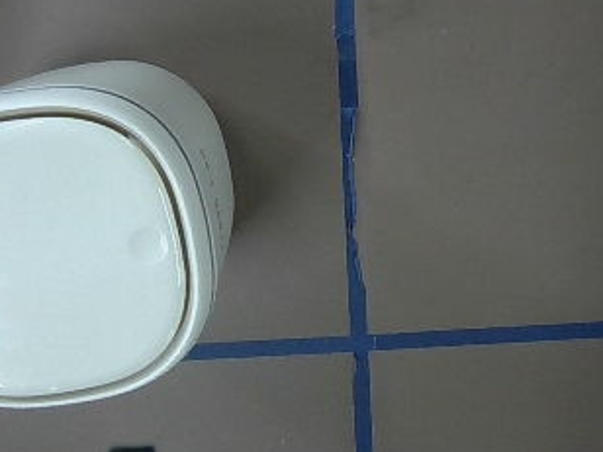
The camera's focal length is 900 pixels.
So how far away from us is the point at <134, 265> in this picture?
37.2 cm
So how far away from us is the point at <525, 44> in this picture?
47.1 cm
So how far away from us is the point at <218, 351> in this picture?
53.6 cm
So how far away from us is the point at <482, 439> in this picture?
54.8 cm
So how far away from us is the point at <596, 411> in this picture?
53.9 cm
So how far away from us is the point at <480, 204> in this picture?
50.1 cm
